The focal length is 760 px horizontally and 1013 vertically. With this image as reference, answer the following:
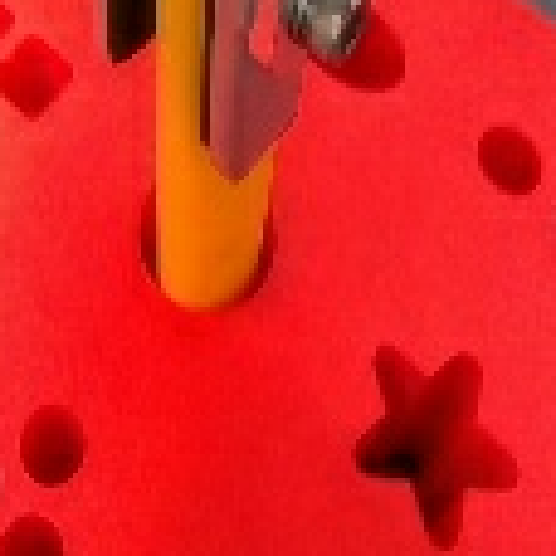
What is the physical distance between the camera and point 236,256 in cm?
18.7

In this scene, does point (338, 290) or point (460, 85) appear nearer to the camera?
point (338, 290)

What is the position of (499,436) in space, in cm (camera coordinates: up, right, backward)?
(-2.7, 5.1, -18.9)

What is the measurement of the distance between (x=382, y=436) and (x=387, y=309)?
27mm

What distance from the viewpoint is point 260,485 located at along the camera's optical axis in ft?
0.57

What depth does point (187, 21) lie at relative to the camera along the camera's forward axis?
13.8 centimetres

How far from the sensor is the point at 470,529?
0.589 feet

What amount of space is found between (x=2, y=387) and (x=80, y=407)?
0.061 feet

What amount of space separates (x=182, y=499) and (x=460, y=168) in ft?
0.34

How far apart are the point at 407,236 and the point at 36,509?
10.7 cm

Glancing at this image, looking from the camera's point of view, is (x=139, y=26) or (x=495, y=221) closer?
(x=139, y=26)

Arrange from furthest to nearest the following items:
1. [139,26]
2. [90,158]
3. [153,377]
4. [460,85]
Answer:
[460,85] > [90,158] > [153,377] > [139,26]

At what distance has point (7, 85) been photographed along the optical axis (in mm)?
212

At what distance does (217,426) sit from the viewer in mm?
178

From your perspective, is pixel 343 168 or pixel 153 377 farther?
pixel 343 168

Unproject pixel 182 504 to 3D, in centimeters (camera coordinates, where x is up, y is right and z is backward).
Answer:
(-3.8, -2.1, -17.0)

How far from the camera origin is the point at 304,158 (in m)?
0.21

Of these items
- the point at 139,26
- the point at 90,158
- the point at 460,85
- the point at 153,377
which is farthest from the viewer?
the point at 460,85

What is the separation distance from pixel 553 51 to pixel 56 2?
0.494 ft

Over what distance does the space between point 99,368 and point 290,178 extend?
65mm

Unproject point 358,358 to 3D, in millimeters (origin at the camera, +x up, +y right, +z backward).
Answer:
(-14, 19, -191)

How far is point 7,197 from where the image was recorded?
7.53 inches

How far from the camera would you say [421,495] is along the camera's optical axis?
219 millimetres
